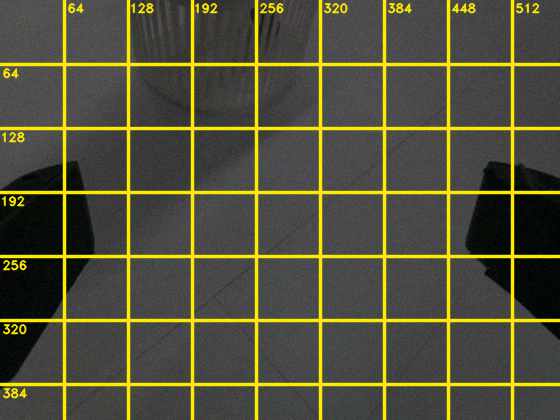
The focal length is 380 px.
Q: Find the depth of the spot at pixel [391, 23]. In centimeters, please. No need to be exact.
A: The camera is 36 cm from the spot at pixel [391, 23].
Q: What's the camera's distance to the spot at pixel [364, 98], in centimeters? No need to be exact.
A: I'd say 30 cm.
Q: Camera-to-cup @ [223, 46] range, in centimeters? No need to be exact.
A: I'd estimate 21 cm.
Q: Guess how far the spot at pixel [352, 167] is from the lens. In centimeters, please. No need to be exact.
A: Roughly 26 cm.
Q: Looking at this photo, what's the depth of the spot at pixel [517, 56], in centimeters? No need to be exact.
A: Maybe 38 cm.
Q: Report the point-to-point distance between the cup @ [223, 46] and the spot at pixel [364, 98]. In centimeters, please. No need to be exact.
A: 13 cm
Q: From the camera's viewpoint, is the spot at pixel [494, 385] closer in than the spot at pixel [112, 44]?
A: Yes.
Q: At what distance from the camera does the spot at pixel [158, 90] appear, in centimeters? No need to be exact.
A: Roughly 25 cm from the viewpoint.
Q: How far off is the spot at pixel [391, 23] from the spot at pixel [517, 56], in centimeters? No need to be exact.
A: 13 cm or so.
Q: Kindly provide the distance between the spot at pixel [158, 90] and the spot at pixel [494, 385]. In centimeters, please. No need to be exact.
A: Close to 26 cm.
